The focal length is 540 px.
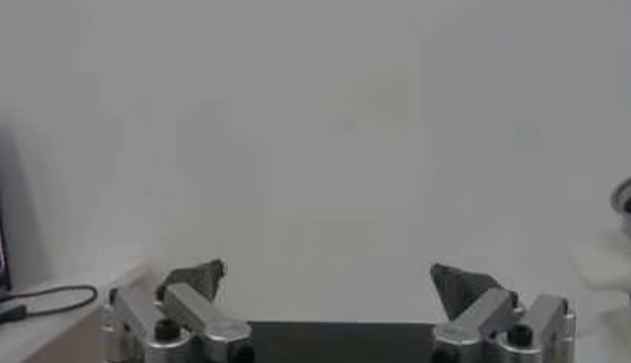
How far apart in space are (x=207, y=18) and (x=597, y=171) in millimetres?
496

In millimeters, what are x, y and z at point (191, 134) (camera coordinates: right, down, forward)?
(-158, -60, 677)

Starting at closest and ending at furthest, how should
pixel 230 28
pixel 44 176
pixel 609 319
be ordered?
pixel 609 319
pixel 230 28
pixel 44 176

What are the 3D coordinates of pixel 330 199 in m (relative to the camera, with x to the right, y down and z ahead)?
(0.019, 0.021, 0.663)

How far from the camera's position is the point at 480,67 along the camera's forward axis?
61.2 centimetres

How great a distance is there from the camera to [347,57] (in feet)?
2.081

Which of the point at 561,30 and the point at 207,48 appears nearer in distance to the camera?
the point at 561,30

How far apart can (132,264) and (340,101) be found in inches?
13.57

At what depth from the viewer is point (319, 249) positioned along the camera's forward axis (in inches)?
26.60

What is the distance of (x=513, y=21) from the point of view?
0.600 m

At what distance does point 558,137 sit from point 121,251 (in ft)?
1.849

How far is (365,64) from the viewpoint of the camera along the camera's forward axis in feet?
2.075

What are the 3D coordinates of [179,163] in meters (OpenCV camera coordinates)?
(-0.174, -0.024, 0.685)

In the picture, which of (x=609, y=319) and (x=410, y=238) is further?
(x=410, y=238)

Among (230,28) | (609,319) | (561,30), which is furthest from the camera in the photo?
(230,28)

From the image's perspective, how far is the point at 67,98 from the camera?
0.695 m

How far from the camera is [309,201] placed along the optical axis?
0.667 metres

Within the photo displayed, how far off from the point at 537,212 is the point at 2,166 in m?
0.692

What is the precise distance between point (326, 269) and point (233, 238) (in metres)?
0.124

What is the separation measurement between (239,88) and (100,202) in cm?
24.5

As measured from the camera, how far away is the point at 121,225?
27.94 inches

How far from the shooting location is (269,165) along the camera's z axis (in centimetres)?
66.8
